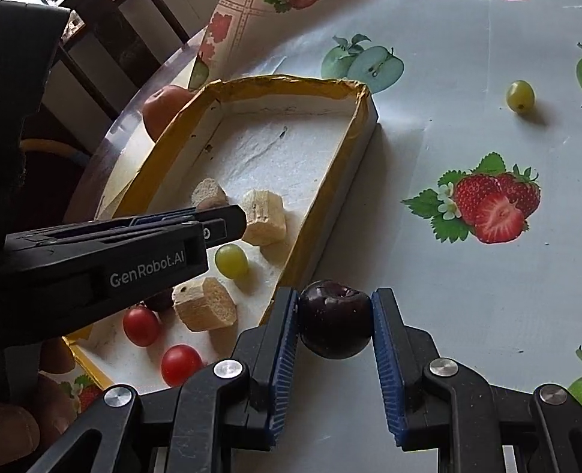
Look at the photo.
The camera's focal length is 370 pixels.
Prompt: From where the camera stands, is the spot at pixel (565, 343) or the dark plum @ (336, 319) closer?
Response: the dark plum @ (336, 319)

Prompt: How far into the scene is the spot at pixel (36, 201), counting from the camera? No need to be exact. Don't use digits.
Response: one hundred fourteen centimetres

Prompt: how much further back is the spot at pixel (122, 124) compared to the spot at pixel (252, 400)
No need to be exact. Don't use digits.
Response: fifty-three centimetres

